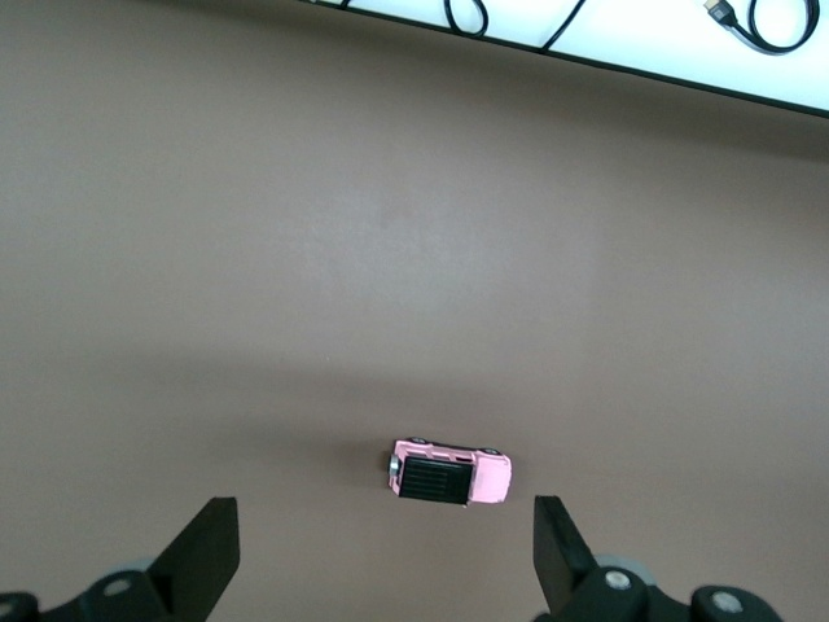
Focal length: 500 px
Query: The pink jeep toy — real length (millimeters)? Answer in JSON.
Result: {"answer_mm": 129}
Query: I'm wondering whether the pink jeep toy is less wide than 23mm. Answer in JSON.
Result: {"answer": false}
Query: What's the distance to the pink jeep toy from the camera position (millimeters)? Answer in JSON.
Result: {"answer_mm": 496}
